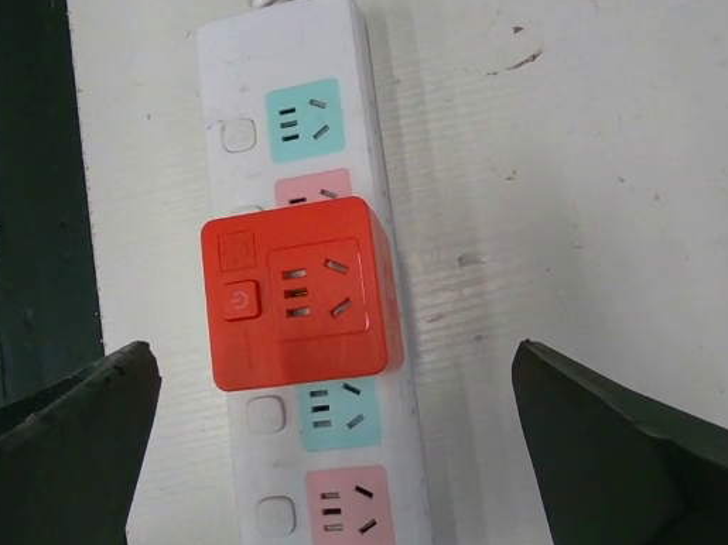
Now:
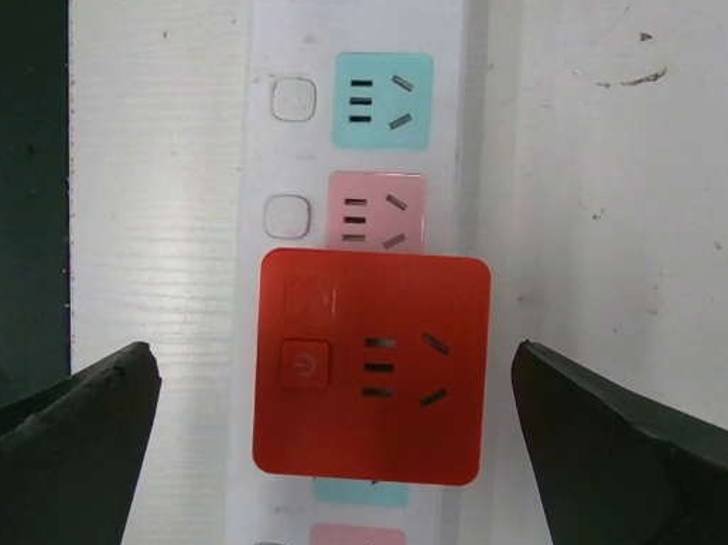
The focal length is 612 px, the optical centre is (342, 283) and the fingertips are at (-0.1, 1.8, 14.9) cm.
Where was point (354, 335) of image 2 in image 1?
[274, 272]
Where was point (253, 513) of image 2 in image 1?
[256, 471]
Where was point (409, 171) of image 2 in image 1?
[334, 168]
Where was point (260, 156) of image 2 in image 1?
[220, 181]
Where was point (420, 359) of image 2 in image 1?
[326, 280]
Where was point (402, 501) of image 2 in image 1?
[376, 439]
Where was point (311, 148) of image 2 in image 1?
[258, 168]
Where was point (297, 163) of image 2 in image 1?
[249, 180]
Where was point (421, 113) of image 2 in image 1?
[336, 122]
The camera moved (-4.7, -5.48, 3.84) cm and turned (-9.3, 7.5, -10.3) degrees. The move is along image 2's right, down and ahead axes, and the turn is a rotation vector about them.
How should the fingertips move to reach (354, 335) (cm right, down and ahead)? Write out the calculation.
Same point in image 1: (274, 272)
Lens distortion: small
Without the rotation = (274, 272) rotated by (9.3, -7.5, 10.3) degrees = (202, 150)
Disparity in y = 150 − 335 = -185 px
Pixels from centre = 150 − 283 = -133 px
Depth = (focal length × move down − pixels from centre × move ahead) ÷ disparity = (612 × (-5.48) − (-133) × 3.84) ÷ (-185) = (-3353.76 − (-510.72)) ÷ (-185) = -2843.04 ÷ (-185) = 15.4 cm
Right of the camera = (x − centre x) × depth ÷ focal length = (354 − 342) × 15.4 ÷ 612 = 0.3 cm
Down from the camera = (y − centre y) × depth ÷ focal length = (335 − 283) × 15.4 ÷ 612 = 1.3 cm
Offset = (right, down, depth) − fingertips = (0.3, 1.3, 15.4) − (-0.1, 1.8, 14.9) = (0.4, -0.5, 0.5) cm
Between the fingers? maybe
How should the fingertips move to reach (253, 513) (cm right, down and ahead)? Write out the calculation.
Same point in image 1: (256, 471)
Lens distortion: small
Without the rotation = (256, 471) rotated by (9.3, -7.5, 10.3) degrees = (153, 346)
Disparity in y = 346 − 513 = -167 px
Pixels from centre = 346 − 283 = 63 px
Depth = (focal length × move down − pixels from centre × move ahead) ÷ disparity = (612 × (-5.48) − 63 × 3.84) ÷ (-167) = (-3353.76 − 241.92) ÷ (-167) = -3595.68 ÷ (-167) = 21.5 cm
Right of the camera = (x − centre x) × depth ÷ focal length = (253 − 342) × 21.5 ÷ 612 = -3.1 cm
Down from the camera = (y − centre y) × depth ÷ focal length = (513 − 283) × 21.5 ÷ 612 = 8.1 cm
Offset = (right, down, depth) − fingertips = (-3.1, 8.1, 21.5) − (-0.1, 1.8, 14.9) = (-3.0, 6.3, 6.6) cm
Between the fingers? no
